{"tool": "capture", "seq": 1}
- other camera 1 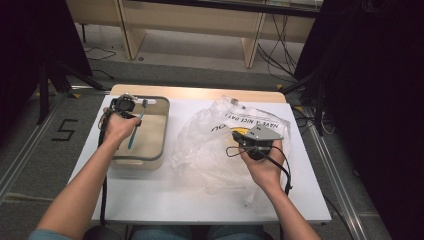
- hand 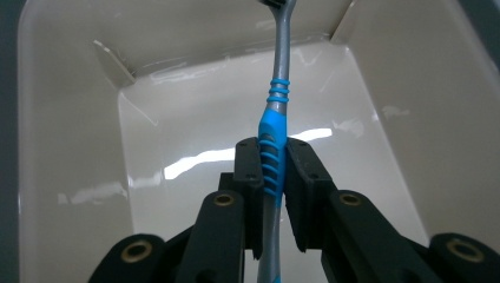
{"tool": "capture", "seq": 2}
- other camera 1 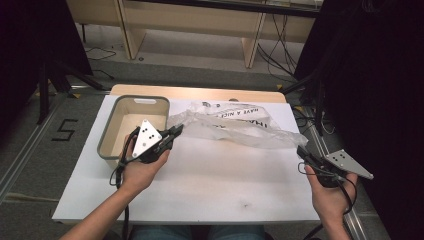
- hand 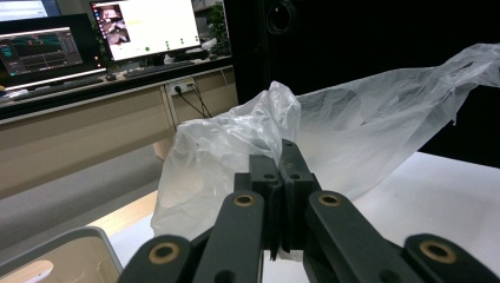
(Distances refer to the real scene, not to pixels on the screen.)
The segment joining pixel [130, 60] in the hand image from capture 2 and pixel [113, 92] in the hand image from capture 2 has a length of 518 mm.
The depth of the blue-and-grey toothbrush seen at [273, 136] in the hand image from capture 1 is 86 mm.
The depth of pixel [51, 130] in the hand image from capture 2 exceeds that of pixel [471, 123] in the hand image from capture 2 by 378 mm.
